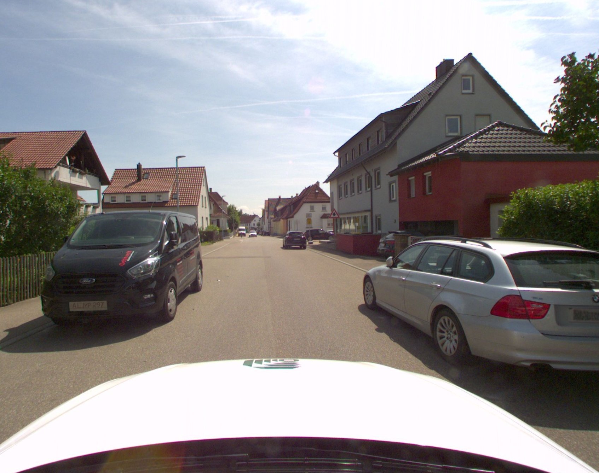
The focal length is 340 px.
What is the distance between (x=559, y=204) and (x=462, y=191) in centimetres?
851

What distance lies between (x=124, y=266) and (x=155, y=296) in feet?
2.21

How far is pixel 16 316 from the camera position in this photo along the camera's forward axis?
578 centimetres

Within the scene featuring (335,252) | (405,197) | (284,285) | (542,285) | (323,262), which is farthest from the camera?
(335,252)

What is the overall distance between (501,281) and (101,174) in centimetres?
3391

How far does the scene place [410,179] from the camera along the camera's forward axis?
800 inches

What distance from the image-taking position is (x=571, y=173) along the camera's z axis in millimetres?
16576

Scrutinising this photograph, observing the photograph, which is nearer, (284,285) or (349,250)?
(284,285)

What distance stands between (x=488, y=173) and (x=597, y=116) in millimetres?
8985

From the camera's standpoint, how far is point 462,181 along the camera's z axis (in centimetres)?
1554

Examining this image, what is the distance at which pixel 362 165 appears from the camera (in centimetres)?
2782

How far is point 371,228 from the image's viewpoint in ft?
86.5

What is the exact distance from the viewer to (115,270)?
4.95 metres

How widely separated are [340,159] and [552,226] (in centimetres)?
2837

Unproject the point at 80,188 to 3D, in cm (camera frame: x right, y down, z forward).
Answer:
(-1978, -426, 2900)

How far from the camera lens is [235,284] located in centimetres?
984

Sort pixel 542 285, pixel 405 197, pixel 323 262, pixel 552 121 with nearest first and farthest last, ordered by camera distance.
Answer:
pixel 542 285 → pixel 552 121 → pixel 323 262 → pixel 405 197

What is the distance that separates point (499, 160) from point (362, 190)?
12.6 m

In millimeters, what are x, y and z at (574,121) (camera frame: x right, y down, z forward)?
(5542, -2314, 7515)

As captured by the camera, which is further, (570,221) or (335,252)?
(335,252)

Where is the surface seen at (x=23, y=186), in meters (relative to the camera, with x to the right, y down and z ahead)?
(-6.90, -1.22, 7.92)

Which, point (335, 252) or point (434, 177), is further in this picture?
point (335, 252)

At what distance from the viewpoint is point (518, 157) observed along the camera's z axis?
1608 centimetres
